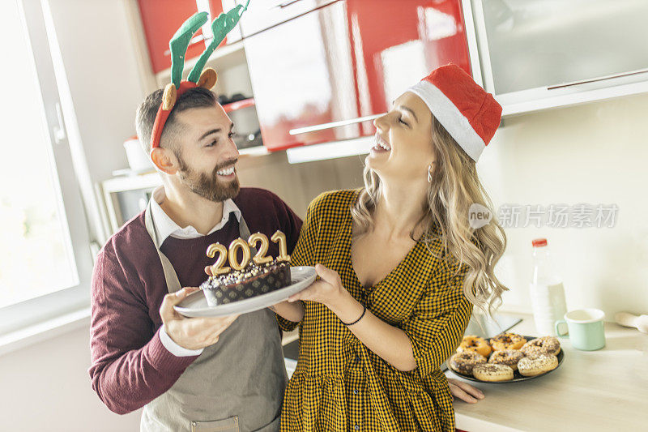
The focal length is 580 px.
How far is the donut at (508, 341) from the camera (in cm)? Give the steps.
Endpoints: (489, 342), (526, 340)
True span: about 10.1 cm
Span in pixels = sqrt((526 - 489)^2 + (342 - 340)^2) = 37 px
Distance = focal length * true span / span in pixels = 580 * 10.1 / 37 = 158.3 cm
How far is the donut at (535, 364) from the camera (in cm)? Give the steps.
Endpoints: (517, 368), (558, 362)
True span: about 9.9 cm
Span in pixels = sqrt((558 - 517)^2 + (368 - 362)^2) = 41 px
Distance = focal length * true span / span in pixels = 580 * 9.9 / 41 = 140.0 cm
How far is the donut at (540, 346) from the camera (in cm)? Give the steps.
Endpoints: (520, 349), (561, 348)
True span: about 10.2 cm
Span in pixels = sqrt((561 - 520)^2 + (349 - 348)^2) = 41 px
Distance = focal length * true span / span in pixels = 580 * 10.2 / 41 = 144.3 cm
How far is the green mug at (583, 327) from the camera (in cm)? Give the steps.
Endpoints: (554, 329), (604, 329)
True span: about 13.1 cm
Span in pixels = 604 - 554 = 50 px
Distance = focal length * true span / span in pixels = 580 * 13.1 / 50 = 152.0 cm
